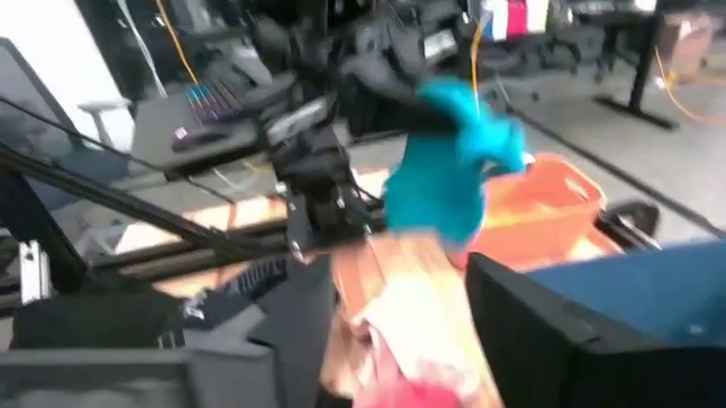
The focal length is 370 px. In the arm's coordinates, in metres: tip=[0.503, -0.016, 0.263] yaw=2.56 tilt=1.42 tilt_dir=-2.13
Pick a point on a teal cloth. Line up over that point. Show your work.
Teal cloth: pixel (490, 134)
Going straight down, the gripper lands: below the image
Offset right in the image ≈ 0.056 m
Offset up in the image ≈ 0.109 m
Image right, in the arm's axes = (cos(yaw), sin(yaw)) = (cos(2.56), sin(2.56)) = (-0.836, 0.549)
Image up, in the arm's axes = (-sin(yaw), cos(yaw)) = (-0.549, -0.836)
Move = offset right × image right + offset up × image up = 0.056 × (-0.836, 0.549) + 0.109 × (-0.549, -0.836) = (-0.107, -0.060) m
Goal = tip + move = (0.503, -0.016) + (-0.107, -0.060) = (0.396, -0.076) m
Length of the move = √((-0.107)² + (-0.060)²) = 0.123 m
Lined up before the move (within 0.02 m)? 0.123 ≥ 0.02, so no
